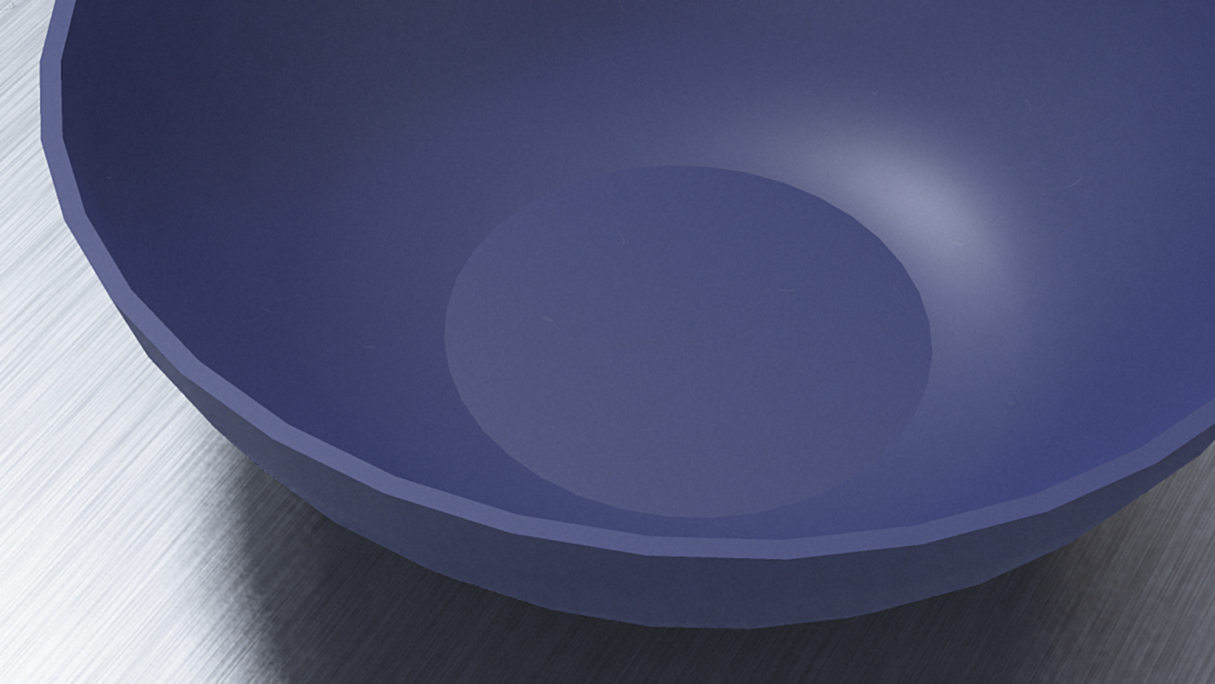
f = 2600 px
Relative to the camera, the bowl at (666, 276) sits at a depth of 43 centimeters.
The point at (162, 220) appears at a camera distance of 39 centimeters.
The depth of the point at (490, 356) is 42 centimeters.
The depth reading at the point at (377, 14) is 44 centimeters.
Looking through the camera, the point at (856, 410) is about 41 centimeters away.
